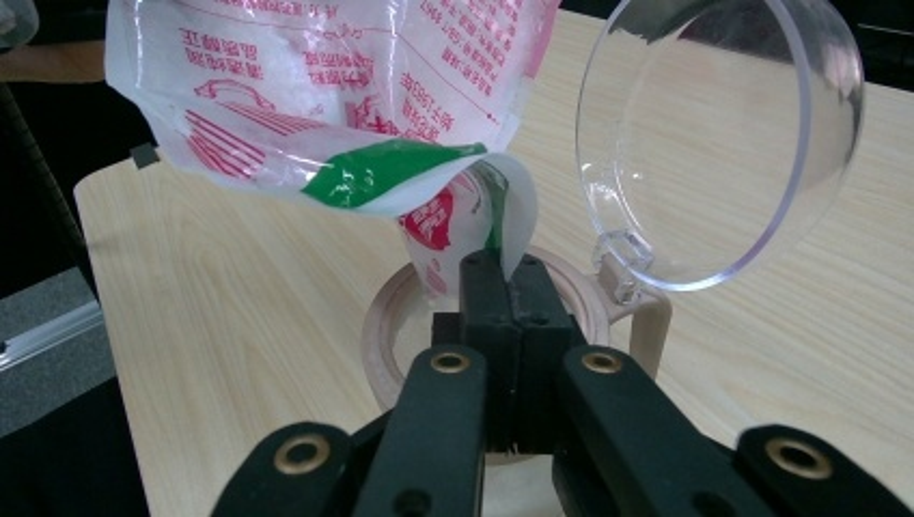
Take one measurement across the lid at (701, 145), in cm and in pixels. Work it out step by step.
Physical size ≈ 7.5 cm
Edge pixels: (578, 145), (854, 145)
Size in pixels = 854 − 578 = 276 px
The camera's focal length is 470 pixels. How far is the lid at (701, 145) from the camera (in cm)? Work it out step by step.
Depth = focal length × physical size / size in pixels = 470 × 7.5 / 276 = 12.8 cm
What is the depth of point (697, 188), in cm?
14.7
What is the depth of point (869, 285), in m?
0.256
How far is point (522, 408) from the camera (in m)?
0.083
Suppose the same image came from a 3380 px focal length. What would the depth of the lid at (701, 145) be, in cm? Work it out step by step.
Depth = focal length × physical size / size in pixels = 3380 × 7.5 / 276 = 91.8 cm
